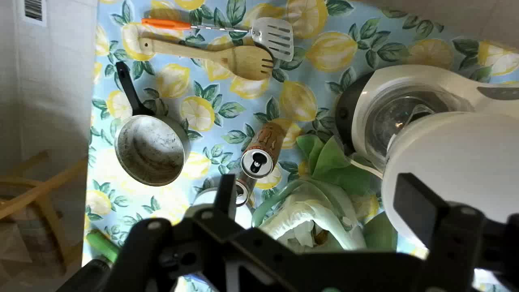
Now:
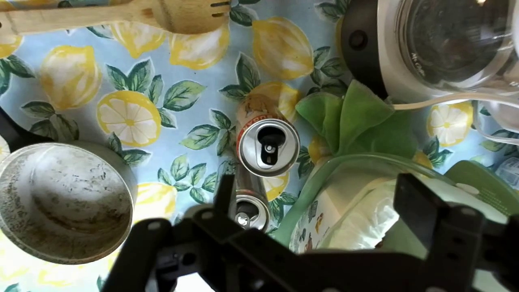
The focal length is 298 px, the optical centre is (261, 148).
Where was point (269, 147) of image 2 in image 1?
[257, 163]
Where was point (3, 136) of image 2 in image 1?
[131, 104]
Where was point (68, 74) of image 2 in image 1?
[172, 79]
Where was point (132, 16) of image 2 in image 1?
[216, 59]
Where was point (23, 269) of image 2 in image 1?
[115, 175]
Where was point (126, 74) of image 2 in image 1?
[203, 88]
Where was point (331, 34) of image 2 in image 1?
[332, 102]
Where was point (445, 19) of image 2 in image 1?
[396, 120]
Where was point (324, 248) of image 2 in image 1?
[267, 223]
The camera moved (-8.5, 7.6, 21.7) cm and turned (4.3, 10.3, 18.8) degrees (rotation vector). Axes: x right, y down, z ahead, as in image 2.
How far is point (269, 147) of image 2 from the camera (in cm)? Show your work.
Match in image 1: (257, 163)
Lens distortion: small
Corrected for the turn = (257, 163) rotated by (-4.3, -10.3, -18.8) degrees = (212, 195)
Parallax in x = 212 - 269 = -57 px
Pixels from centre = 212 - 261 = -49 px
Depth = (focal length * move right - pixels from centre * move ahead) / parallax = (298 * (-8.5) - (-49) * 21.7) / (-57) = (-2533 - (-1063.3)) / (-57) = -1469.7 / (-57) = 25.8 cm
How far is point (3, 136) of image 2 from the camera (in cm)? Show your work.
Match in image 1: (131, 104)
Lens distortion: small
Corrected for the turn = (131, 104) rotated by (-4.3, -10.3, -18.8) degrees = (58, 181)
Parallax in x = 58 - 3 = 55 px
Pixels from centre = 58 - 261 = -203 px
Depth = (focal length * move right - pixels from centre * move ahead) / parallax = (298 * (-8.5) - (-203) * 21.7) / 55 = (-2533 - (-4405.1)) / 55 = 1872.1 / 55 = 34.0 cm
